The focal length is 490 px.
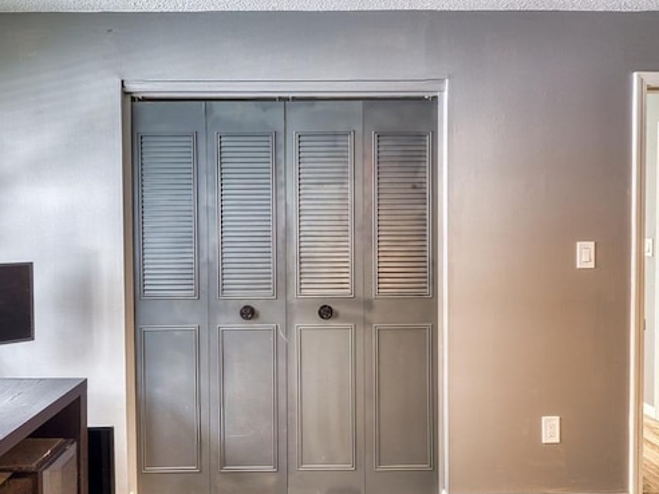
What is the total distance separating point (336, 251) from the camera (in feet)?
7.67

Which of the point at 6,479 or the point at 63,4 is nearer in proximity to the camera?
the point at 6,479

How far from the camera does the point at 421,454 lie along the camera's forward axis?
2.41 meters

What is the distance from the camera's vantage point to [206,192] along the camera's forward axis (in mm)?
2275

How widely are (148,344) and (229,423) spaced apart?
546mm

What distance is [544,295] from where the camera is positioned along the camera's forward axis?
2.36 m

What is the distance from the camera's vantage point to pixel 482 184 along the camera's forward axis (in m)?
2.32

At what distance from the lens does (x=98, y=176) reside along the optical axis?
2178 millimetres

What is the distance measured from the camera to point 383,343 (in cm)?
237

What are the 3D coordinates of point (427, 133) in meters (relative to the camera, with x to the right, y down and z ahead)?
(0.46, -0.54, 2.35)

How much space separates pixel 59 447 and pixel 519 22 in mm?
2636

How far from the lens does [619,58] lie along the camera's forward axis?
92.4 inches

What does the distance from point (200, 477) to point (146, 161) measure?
5.03 ft

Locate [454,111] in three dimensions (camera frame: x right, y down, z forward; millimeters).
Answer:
(578, -630, 2297)

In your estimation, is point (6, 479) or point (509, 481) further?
point (509, 481)

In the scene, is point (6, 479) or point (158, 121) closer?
point (6, 479)

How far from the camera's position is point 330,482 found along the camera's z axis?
2378 mm

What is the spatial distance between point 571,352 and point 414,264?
83cm

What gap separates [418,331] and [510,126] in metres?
1.05

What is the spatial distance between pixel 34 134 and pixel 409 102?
5.78 ft

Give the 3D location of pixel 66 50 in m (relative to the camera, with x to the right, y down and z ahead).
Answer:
(-1.22, -0.91, 2.15)
